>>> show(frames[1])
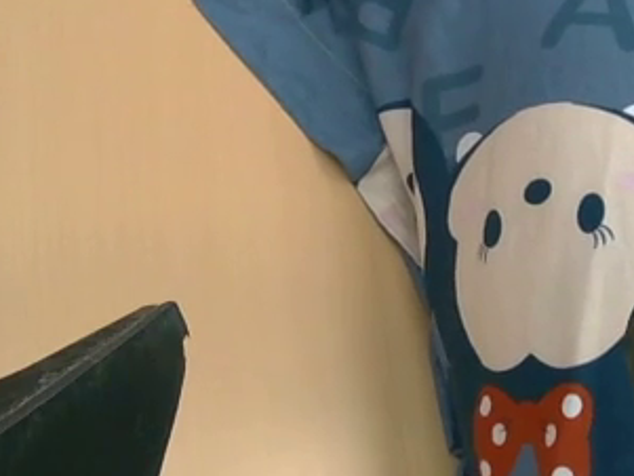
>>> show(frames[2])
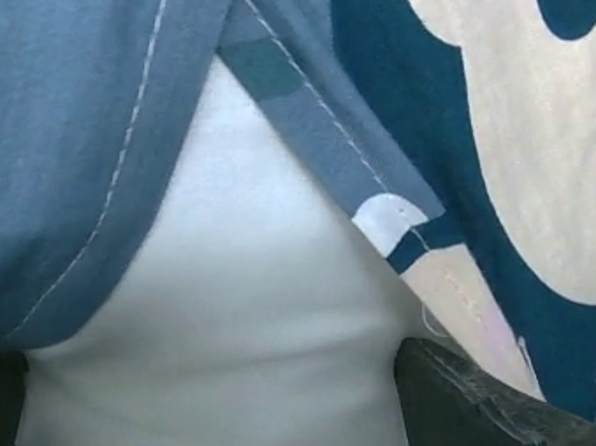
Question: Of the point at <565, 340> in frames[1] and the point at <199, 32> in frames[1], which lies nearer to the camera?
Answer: the point at <565, 340> in frames[1]

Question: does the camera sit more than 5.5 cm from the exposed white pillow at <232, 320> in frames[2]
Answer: yes

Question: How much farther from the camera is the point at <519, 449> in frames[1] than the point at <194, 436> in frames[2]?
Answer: 22.3 cm

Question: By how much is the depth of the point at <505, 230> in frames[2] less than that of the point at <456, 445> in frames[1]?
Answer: 32.0 cm

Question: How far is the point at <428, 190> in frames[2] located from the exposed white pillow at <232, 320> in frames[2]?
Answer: roughly 4.3 cm

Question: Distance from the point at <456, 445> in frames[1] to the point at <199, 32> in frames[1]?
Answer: roughly 30.1 cm

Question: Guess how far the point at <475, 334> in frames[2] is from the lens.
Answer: roughly 13.2 cm

